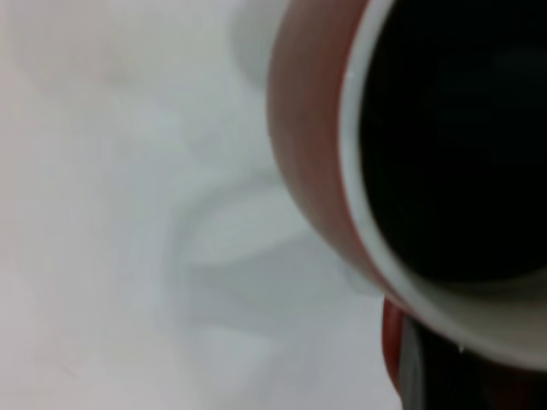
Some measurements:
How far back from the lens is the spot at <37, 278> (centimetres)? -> 20 cm.
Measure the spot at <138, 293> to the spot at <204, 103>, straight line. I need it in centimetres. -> 8 cm.
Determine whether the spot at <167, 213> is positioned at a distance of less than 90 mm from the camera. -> No.
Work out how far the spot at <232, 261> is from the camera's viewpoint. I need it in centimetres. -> 20 cm.
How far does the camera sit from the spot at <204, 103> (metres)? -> 0.19 m.
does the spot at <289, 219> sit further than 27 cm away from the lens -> No.
